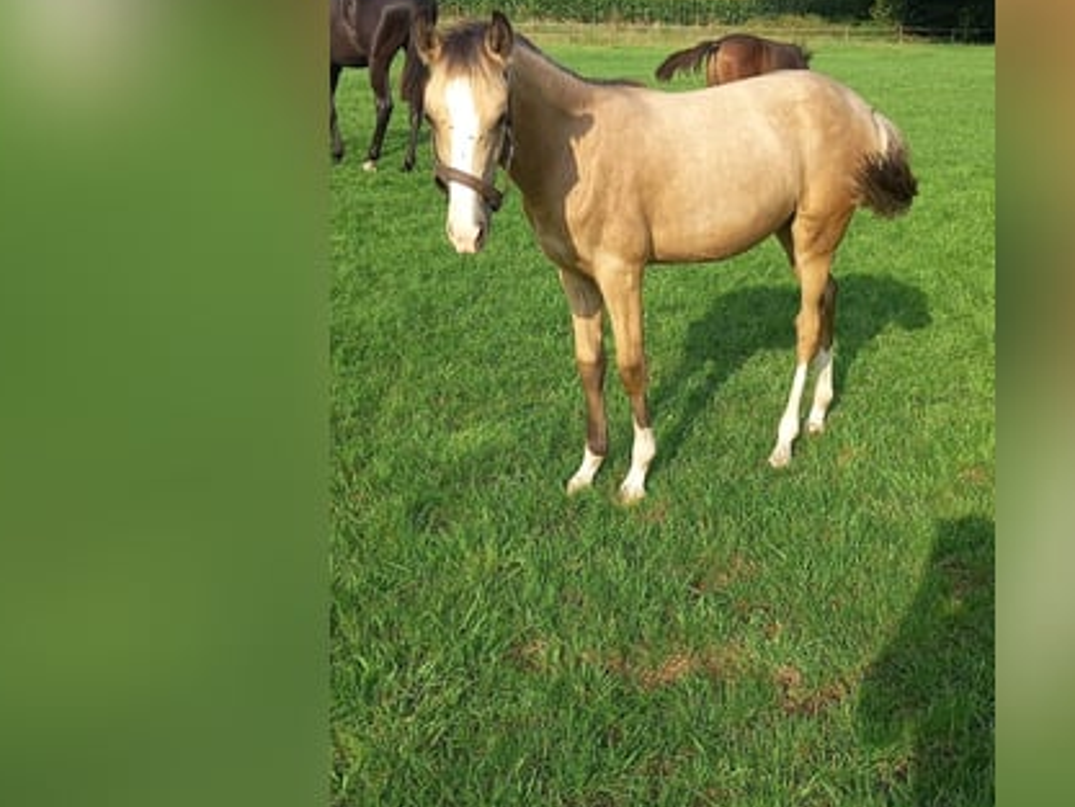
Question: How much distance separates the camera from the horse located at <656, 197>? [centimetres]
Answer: 434.2 cm.

